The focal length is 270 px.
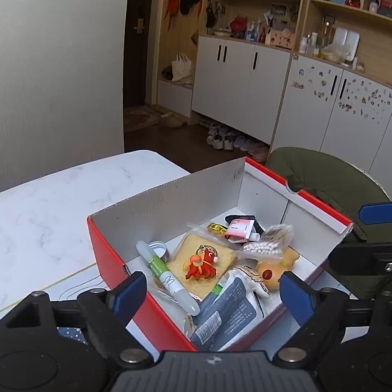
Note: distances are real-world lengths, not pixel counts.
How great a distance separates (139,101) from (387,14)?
109.88 inches

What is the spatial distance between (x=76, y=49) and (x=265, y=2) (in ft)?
6.098

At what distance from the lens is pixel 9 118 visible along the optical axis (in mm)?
932

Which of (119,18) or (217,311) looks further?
(119,18)

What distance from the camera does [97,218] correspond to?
30.5 centimetres

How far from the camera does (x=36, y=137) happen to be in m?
1.079

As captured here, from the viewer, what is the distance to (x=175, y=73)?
2.760 m

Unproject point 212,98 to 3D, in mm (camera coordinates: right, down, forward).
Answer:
(149, -924, 2430)

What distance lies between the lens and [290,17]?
6.063ft

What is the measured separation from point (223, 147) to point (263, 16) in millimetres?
1330

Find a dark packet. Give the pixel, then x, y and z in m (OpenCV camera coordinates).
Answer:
[227, 313], at (0.031, 0.120, 0.256)

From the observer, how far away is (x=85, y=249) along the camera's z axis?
393mm

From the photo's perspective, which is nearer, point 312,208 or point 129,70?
point 312,208

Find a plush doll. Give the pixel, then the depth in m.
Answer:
(271, 272), 0.332 m

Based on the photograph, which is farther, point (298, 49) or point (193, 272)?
point (298, 49)

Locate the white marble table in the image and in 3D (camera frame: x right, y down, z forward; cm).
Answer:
(19, 223), at (-32.8, 4.5, 41.9)

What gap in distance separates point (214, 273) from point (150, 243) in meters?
0.108

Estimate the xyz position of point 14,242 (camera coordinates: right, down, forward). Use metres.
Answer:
(-0.314, 0.074, 0.382)

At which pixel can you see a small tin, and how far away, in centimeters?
(159, 250), 37.4 centimeters

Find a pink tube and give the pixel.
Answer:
(240, 228)

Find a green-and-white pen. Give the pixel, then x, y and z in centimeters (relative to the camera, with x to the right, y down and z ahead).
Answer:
(163, 274), at (-4.1, 9.4, 31.5)

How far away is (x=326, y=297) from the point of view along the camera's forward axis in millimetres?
92

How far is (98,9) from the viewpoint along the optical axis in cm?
95.3
